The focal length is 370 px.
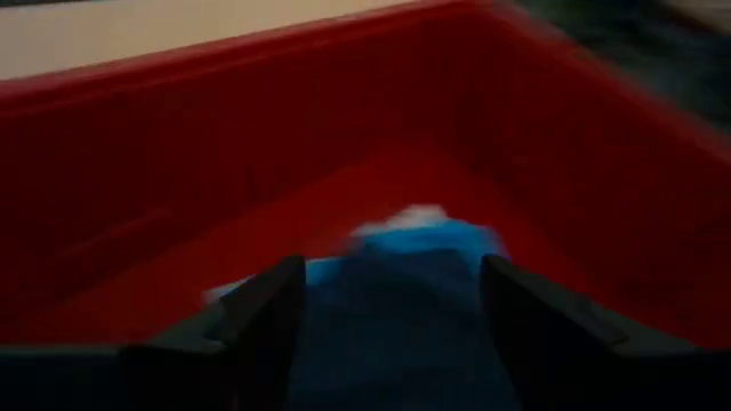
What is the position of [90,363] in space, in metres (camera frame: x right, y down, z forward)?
(-0.026, 0.014, 0.034)

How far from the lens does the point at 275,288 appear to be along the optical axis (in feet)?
0.264

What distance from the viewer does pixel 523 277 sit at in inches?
3.42

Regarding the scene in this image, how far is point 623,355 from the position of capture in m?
0.056

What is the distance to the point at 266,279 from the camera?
0.086 metres

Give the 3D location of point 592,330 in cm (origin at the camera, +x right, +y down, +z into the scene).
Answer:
(3.9, 2.1, 6.3)

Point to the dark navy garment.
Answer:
[393, 331]

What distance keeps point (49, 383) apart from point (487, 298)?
0.092 m

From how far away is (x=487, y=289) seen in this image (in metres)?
0.101

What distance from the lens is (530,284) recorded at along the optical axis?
8.3 cm

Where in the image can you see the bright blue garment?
(417, 242)

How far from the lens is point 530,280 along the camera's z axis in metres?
0.086

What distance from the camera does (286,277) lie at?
8.7 centimetres
